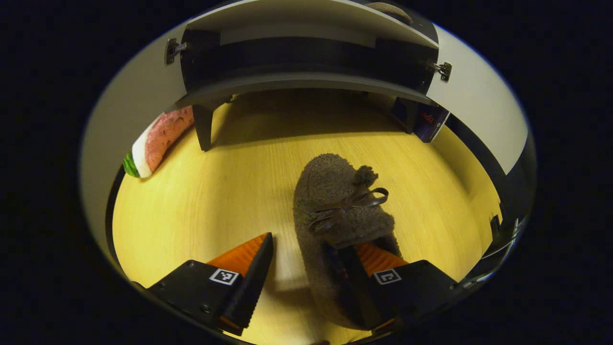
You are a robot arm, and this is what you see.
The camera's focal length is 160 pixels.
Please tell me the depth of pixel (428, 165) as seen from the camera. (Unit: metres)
about 0.256 m
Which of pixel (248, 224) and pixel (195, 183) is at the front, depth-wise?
pixel (248, 224)
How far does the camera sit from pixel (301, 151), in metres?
about 0.254 m
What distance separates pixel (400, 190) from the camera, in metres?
about 0.213 m
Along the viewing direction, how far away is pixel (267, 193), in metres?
about 0.203 m
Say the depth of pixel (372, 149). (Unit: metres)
about 0.266 m
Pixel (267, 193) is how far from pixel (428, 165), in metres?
about 0.324 m
